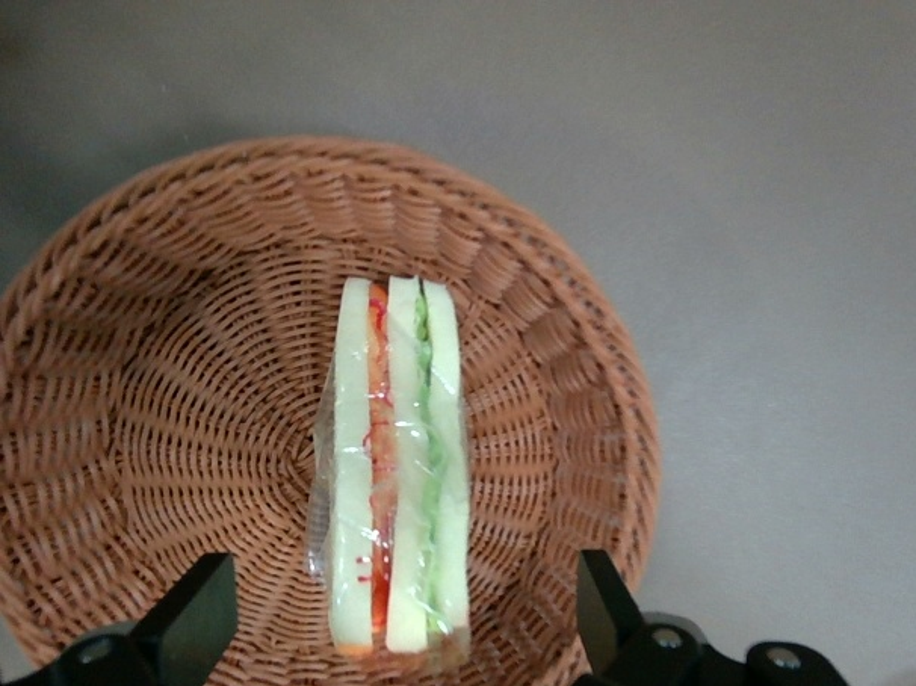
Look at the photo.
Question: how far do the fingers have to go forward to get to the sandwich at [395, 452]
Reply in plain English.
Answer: Roughly 0.052 metres ahead of the tips.

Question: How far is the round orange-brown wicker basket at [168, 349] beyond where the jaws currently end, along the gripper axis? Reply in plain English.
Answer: Close to 0.119 metres.

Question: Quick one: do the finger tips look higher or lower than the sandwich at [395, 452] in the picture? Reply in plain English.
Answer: In the picture, the finger tips appear lower than the sandwich at [395, 452].

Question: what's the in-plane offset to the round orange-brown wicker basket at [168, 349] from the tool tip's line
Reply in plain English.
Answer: Shift it 0.137 metres left and 0.043 metres up.

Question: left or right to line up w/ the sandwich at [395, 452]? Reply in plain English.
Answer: Left for the sandwich at [395, 452].

